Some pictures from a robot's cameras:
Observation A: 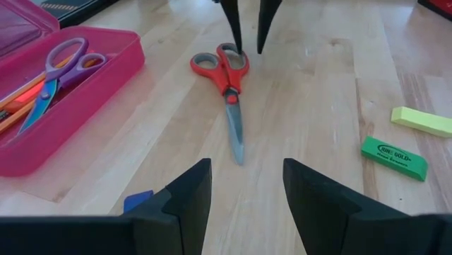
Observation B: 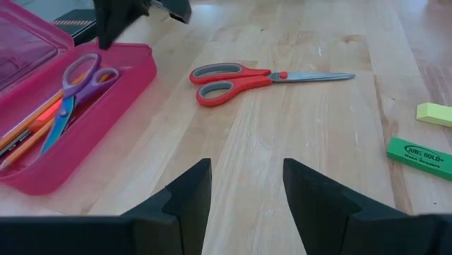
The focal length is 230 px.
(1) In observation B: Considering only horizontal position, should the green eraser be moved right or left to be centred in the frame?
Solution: Left.
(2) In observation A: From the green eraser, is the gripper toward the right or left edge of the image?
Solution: Left.
